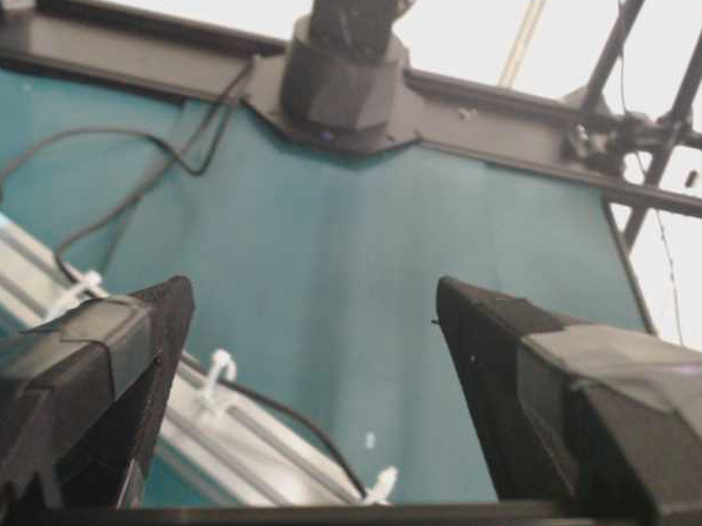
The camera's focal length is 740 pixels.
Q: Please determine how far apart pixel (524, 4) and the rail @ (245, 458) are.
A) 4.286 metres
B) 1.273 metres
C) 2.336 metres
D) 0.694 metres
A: B
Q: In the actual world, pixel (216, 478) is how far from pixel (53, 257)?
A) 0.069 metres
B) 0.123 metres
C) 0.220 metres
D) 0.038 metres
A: C
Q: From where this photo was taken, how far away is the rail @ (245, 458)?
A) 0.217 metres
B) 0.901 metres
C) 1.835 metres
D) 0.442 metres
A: D
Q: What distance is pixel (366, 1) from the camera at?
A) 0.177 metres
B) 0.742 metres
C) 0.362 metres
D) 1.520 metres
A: B
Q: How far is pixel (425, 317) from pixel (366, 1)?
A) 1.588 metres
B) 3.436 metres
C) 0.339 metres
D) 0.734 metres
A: C
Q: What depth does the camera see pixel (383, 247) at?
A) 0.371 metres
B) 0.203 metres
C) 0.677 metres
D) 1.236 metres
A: C
